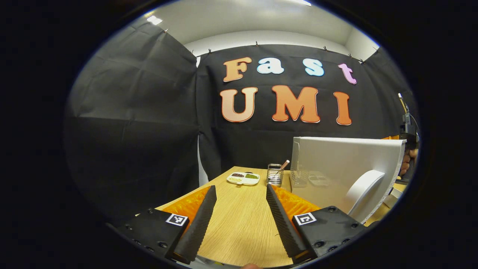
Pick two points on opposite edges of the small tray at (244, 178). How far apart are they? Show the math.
Actual size ≈ 16.3 cm
Edge pixels: (226, 177), (259, 179)
Size in the image = √((259 − 226)² + (179 − 177)²) = 33 px
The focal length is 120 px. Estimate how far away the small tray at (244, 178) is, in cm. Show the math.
Distance from the camera = focal length × actual size / size in the image = 120 × 16.3 / 33 = 59.3 cm
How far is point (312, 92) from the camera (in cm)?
74.1
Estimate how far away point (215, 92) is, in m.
0.962
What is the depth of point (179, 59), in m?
0.738
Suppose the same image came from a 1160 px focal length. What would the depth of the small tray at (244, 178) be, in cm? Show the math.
Distance from the camera = focal length × actual size / size in the image = 1160 × 16.3 / 33 = 573.0 cm
